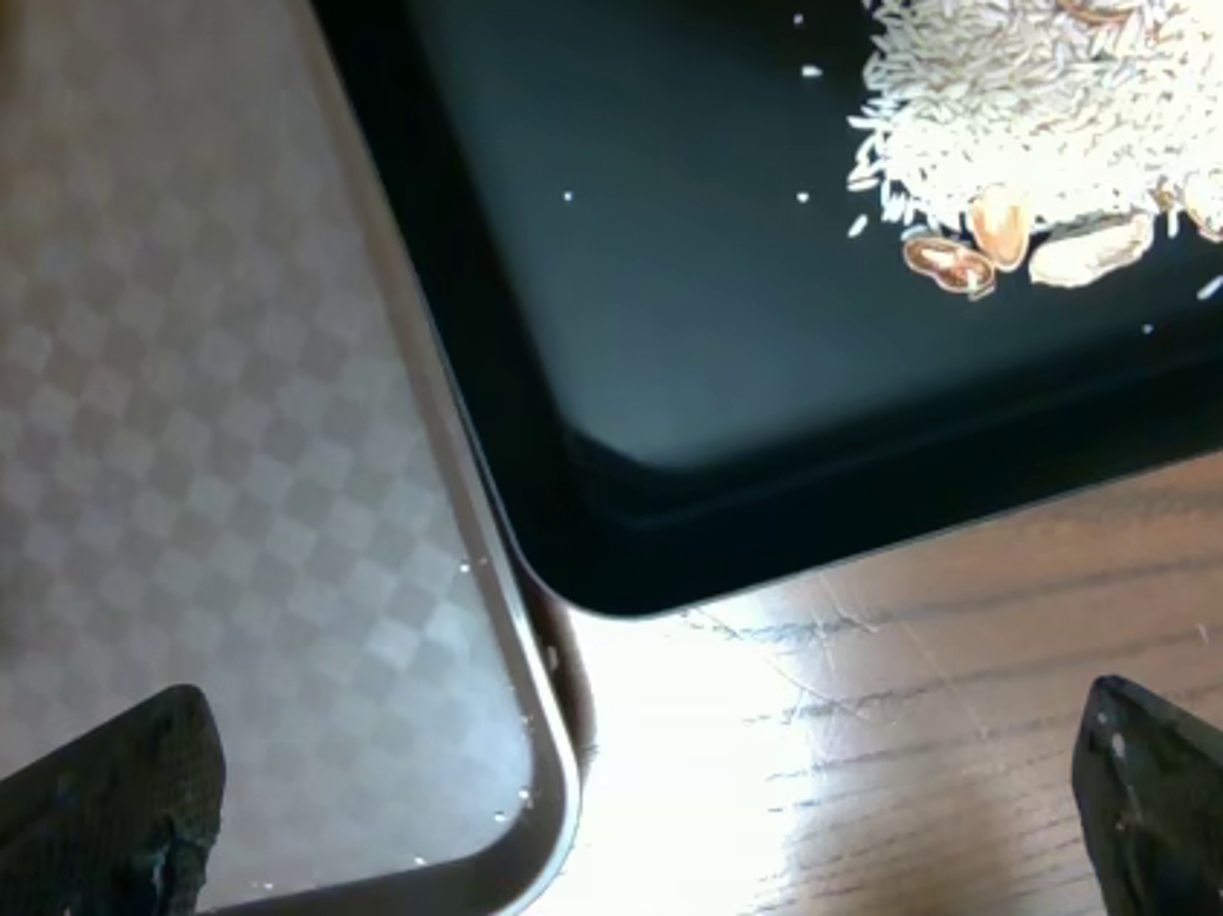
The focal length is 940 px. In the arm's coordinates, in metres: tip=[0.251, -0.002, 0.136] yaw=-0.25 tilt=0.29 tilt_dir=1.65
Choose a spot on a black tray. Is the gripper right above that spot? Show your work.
Black tray: pixel (749, 410)
Spot straight below the gripper: (687, 471)
Offset right in the image ≈ 0.015 m
Offset up in the image ≈ 0.016 m
Image right, in the arm's axes = (cos(yaw), sin(yaw)) = (cos(-0.25), sin(-0.25)) = (0.969, -0.247)
Image up, in the arm's axes = (-sin(yaw), cos(yaw)) = (0.247, 0.969)
Move = offset right * image right + offset up * image up = 0.015 * (0.969, -0.247) + 0.016 * (0.247, 0.969) = (0.018, 0.012) m
Goal = tip + move = (0.251, -0.002) + (0.018, 0.012) = (0.269, 0.010) m
Length of the move = sqrt(0.018^2 + 0.012^2) = 0.022 m
Lined up (within 0.02 m)? 0.022 >= 0.02, so no
